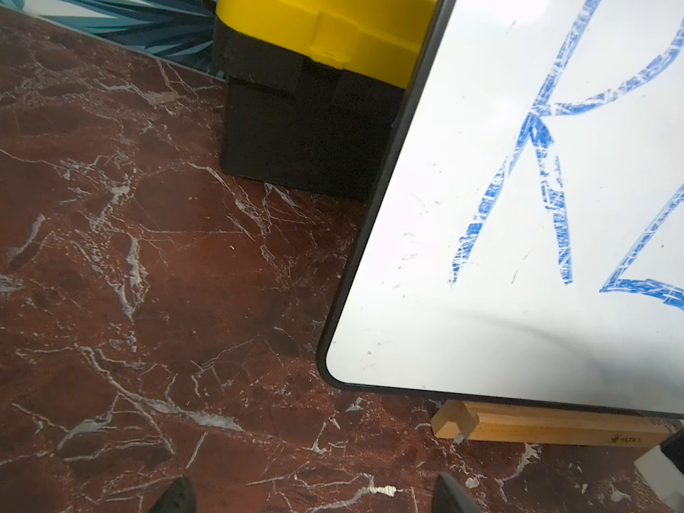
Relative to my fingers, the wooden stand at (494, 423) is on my right.
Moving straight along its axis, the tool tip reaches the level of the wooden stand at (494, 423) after 11 centimeters.
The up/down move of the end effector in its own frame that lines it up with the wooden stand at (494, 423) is 9 centimeters down.
